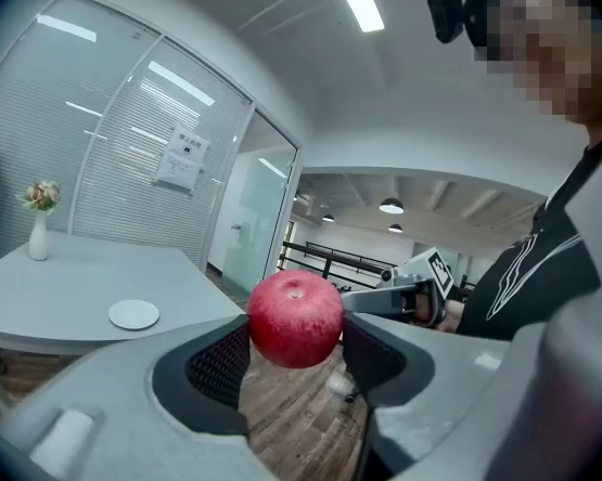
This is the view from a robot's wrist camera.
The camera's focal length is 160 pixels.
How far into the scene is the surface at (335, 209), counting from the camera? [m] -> Roughly 6.525m
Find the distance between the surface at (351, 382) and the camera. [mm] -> Roughly 1168mm
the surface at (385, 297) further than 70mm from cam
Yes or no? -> Yes
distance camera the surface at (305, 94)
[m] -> Roughly 2.056m
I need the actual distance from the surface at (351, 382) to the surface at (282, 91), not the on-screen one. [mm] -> Roughly 3406mm
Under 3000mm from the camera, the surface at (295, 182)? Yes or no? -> Yes
